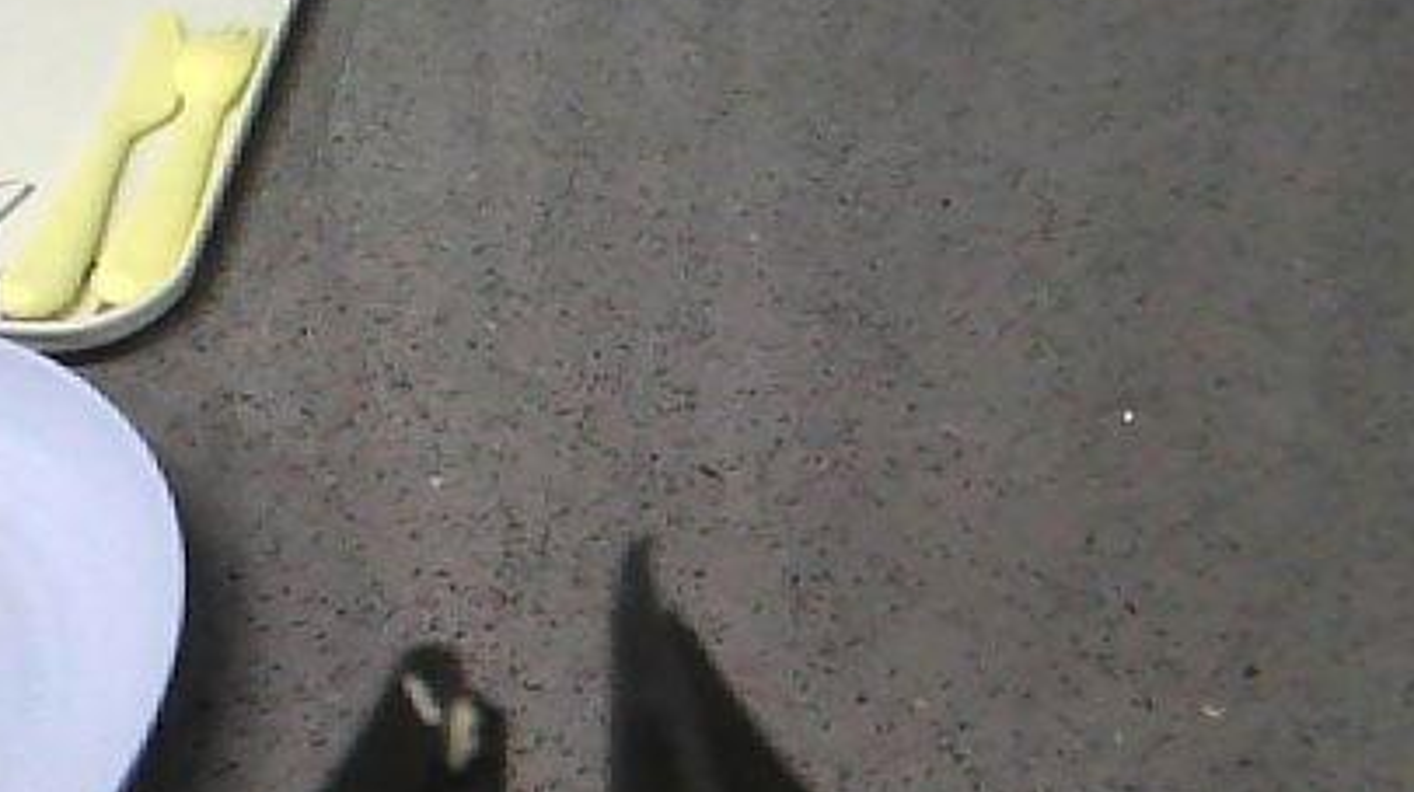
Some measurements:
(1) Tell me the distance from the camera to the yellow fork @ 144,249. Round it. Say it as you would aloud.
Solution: forty-nine centimetres
